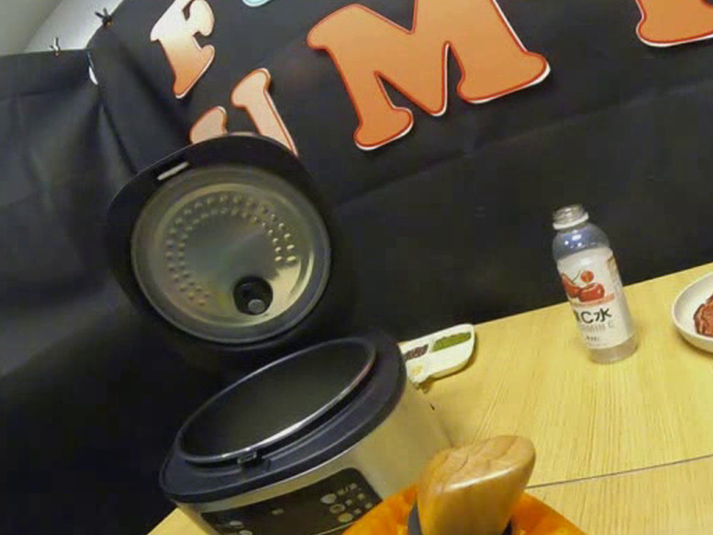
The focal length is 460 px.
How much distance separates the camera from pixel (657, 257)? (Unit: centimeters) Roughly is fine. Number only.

58

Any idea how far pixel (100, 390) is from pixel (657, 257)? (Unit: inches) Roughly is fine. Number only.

43

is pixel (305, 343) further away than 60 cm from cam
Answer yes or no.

No.

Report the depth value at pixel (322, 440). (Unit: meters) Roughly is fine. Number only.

0.28

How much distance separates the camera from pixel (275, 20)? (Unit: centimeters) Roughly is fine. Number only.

76

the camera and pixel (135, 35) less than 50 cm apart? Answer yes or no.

No.

